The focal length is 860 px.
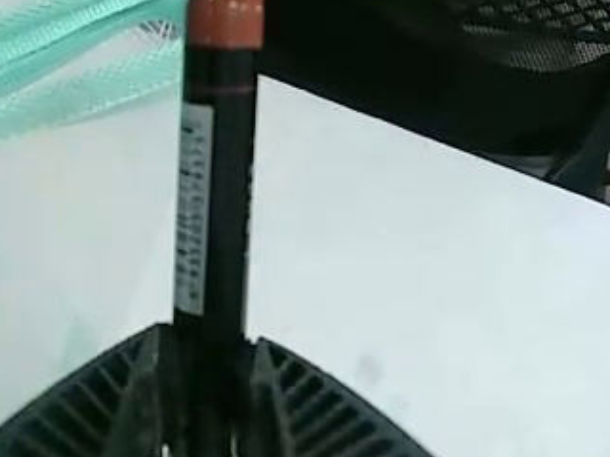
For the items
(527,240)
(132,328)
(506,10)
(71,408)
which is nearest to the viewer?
(71,408)

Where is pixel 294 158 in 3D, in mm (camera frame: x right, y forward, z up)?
(-6, 491, 40)

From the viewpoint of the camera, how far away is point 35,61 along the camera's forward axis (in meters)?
0.185

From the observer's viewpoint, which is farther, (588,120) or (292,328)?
(588,120)

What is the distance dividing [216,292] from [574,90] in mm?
885

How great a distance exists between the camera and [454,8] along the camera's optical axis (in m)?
0.886

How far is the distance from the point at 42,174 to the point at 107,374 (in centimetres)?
35.1

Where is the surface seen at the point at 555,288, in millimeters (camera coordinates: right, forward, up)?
(131, 461, -31)

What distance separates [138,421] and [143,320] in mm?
287

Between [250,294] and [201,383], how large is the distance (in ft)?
0.973

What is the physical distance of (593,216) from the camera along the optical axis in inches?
20.05

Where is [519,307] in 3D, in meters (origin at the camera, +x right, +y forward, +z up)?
(0.109, 0.445, -0.040)

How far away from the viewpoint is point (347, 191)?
18.91 inches

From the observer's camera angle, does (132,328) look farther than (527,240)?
No

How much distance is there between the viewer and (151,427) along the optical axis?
0.112 m

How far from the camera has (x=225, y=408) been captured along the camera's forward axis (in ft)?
0.395

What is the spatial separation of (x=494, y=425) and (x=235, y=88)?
0.313 m

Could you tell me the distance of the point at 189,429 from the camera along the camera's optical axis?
4.70 inches

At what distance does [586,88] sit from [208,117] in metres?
0.875

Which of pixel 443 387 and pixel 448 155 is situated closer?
pixel 443 387

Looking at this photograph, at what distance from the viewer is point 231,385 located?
0.119m

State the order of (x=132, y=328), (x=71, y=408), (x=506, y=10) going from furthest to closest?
(x=506, y=10)
(x=132, y=328)
(x=71, y=408)

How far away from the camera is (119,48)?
1.724 ft
